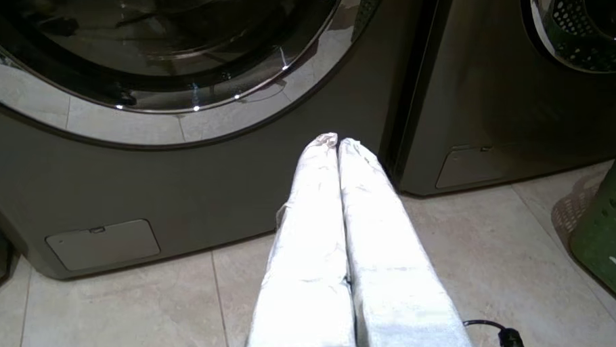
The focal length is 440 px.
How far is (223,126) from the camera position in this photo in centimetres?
61.8

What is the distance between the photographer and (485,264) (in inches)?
33.74

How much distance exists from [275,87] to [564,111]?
56.9cm

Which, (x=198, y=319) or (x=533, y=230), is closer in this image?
(x=198, y=319)

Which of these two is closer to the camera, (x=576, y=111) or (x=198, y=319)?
(x=198, y=319)

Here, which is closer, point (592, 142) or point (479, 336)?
point (479, 336)

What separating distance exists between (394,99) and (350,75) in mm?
122

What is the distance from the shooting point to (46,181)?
0.603 meters

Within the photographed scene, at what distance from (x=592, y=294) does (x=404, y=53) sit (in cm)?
57.2

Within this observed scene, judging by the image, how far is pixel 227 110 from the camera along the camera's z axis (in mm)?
602

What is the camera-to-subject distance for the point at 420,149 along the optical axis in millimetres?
842

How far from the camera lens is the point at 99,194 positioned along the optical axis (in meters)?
0.647

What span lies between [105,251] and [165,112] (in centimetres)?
31.9

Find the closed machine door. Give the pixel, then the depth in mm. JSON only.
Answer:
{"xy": [133, 33], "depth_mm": 501}

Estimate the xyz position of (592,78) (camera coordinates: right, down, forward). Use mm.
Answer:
(494, -165, 781)

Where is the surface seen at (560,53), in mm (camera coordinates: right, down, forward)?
(394, -186, 701)

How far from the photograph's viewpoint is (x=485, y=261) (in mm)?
861

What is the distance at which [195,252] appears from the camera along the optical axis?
2.779ft
